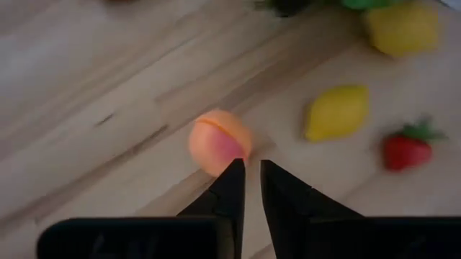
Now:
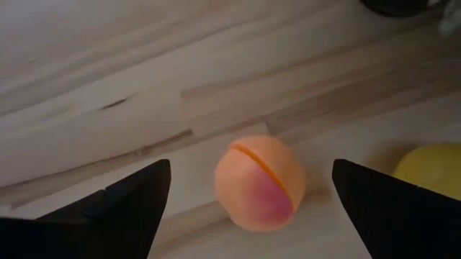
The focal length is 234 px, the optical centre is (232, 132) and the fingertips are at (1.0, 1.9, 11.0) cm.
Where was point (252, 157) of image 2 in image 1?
[209, 124]
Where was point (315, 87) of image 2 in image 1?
[247, 73]
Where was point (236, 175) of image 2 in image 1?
[202, 138]
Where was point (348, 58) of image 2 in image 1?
[266, 48]
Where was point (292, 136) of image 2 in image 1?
[239, 110]
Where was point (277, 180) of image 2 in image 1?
[228, 134]
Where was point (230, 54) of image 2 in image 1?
[184, 63]
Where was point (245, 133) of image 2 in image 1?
[205, 117]
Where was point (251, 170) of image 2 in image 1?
[210, 132]
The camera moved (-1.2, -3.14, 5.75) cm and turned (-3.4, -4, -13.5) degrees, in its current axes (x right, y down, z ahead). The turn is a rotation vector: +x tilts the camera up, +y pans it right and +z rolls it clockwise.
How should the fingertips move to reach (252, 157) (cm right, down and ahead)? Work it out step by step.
Match in image 1: (209, 124)
Lens distortion: small
With the camera's turn undone = (209, 124) rotated by (3.4, 4, 13.5) degrees = (229, 107)
Parallax in y = 107 − 157 = -50 px
Pixels from centre = 107 − 132 = -25 px
Depth = (focal length × move down − pixels from centre × move ahead) ÷ parallax = (234 × (-3.14) − (-25) × 5.75) ÷ (-50) = (-734.76 − (-143.75)) ÷ (-50) = -591.01 ÷ (-50) = 11.8 cm
Right of the camera = (x − centre x) × depth ÷ focal length = (252 − 232) × 11.8 ÷ 234 = 1.0 cm
Down from the camera = (y − centre y) × depth ÷ focal length = (157 − 132) × 11.8 ÷ 234 = 1.3 cm
From the fingertips = (right, down, depth) − fingertips = (1.0, 1.3, 11.8) − (1.0, 1.9, 11.0) = (0.0, -0.6, 0.8) cm
Between the fingers? maybe
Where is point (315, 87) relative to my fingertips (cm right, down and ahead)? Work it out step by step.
Match in image 1: (247, 73)
Lens distortion: small
With the camera's turn undone = (247, 73) rotated by (3.4, 4, 13.5) degrees = (279, 65)
Parallax in x = 279 − 315 = -36 px
Pixels from centre = 279 − 232 = 47 px
Depth = (focal length × move right − pixels from centre × move ahead) ÷ parallax = (234 × (-1.2) − 47 × 5.75) ÷ (-36) = (-280.8 − 270.25) ÷ (-36) = -551.05 ÷ (-36) = 15.3 cm
Right of the camera = (x − centre x) × depth ÷ focal length = (315 − 232) × 15.3 ÷ 234 = 5.4 cm
Down from the camera = (y − centre y) × depth ÷ focal length = (87 − 132) × 15.3 ÷ 234 = -2.9 cm
From the fingertips = (right, down, depth) − fingertips = (5.4, -2.9, 15.3) − (1.0, 1.9, 11.0) = (4.4, -4.8, 4.3) cm
Between the fingers? no
